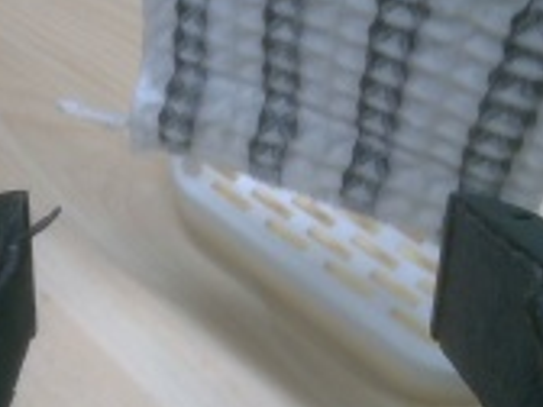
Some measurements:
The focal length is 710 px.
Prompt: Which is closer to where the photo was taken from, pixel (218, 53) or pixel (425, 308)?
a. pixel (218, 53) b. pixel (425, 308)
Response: a. pixel (218, 53)

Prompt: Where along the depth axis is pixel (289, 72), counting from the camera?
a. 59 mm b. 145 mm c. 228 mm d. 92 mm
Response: c. 228 mm

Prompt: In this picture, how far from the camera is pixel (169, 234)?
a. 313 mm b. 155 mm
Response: a. 313 mm

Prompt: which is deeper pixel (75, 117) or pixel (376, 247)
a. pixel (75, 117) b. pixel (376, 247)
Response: a. pixel (75, 117)

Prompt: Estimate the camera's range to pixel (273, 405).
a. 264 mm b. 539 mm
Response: a. 264 mm

